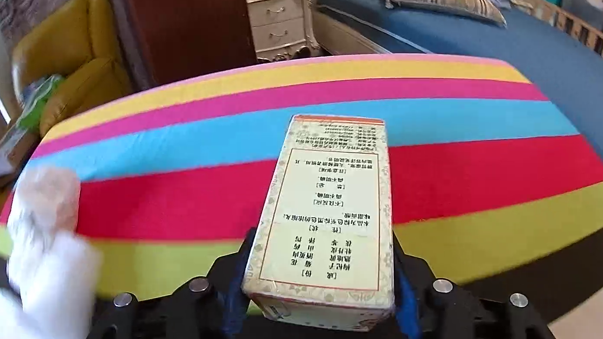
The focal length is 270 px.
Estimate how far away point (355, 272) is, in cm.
8.4
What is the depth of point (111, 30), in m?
0.962
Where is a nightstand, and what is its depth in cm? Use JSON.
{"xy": [280, 21], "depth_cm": 128.4}
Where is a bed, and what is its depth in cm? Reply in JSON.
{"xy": [514, 56], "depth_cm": 62.6}
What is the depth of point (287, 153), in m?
0.120
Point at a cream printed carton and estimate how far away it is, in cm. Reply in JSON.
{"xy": [331, 211], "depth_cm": 10.0}
